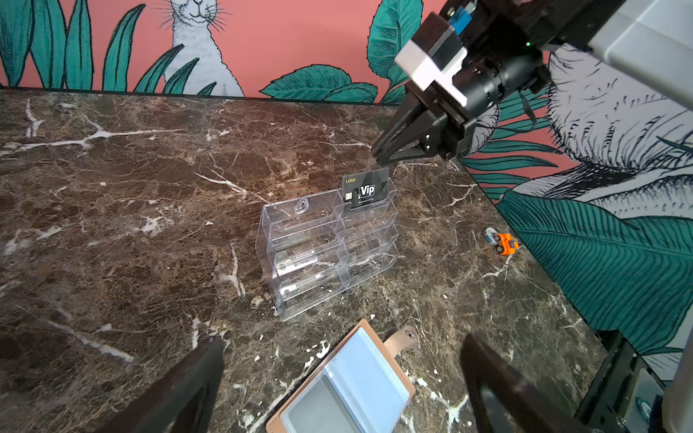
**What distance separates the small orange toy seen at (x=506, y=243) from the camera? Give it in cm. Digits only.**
52.2

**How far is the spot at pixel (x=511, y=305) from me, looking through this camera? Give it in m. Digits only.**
0.463

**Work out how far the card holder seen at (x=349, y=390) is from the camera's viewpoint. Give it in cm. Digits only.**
28.2

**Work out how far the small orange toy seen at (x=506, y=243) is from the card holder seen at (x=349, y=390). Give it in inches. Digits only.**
17.3

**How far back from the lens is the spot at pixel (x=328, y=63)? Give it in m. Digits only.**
0.566

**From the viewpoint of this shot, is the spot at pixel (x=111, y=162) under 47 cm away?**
yes

